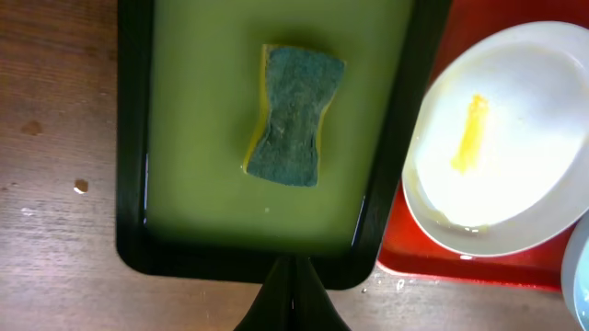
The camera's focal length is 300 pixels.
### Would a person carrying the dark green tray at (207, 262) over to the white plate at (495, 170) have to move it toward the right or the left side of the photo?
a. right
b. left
a. right

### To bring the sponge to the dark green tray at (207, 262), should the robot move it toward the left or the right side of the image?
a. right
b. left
b. left

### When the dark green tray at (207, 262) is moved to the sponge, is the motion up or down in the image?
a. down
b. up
b. up

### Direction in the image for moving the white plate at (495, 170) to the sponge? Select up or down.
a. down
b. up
b. up

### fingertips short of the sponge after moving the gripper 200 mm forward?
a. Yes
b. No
b. No

